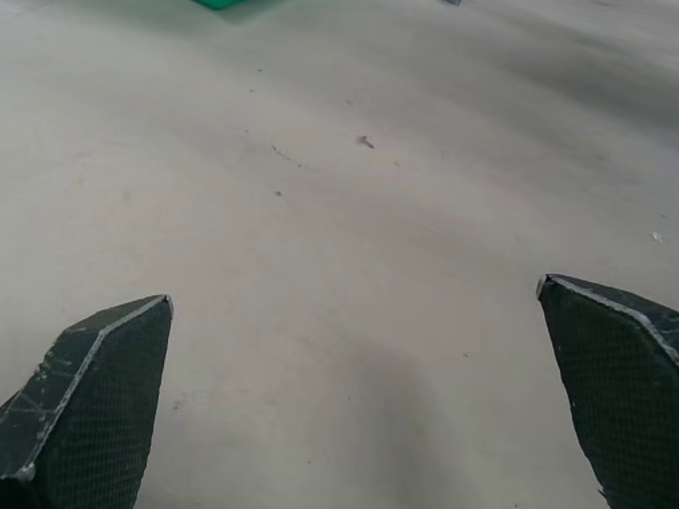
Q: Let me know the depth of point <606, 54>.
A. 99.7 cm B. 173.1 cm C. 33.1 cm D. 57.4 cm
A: C
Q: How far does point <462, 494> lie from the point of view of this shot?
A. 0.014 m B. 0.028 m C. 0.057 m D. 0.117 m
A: D
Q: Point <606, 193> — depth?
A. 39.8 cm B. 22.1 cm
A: B
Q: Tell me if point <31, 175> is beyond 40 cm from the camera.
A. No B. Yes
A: A
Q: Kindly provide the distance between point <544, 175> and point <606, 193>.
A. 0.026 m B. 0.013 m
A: A
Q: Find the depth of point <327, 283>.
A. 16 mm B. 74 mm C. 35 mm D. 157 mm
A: D
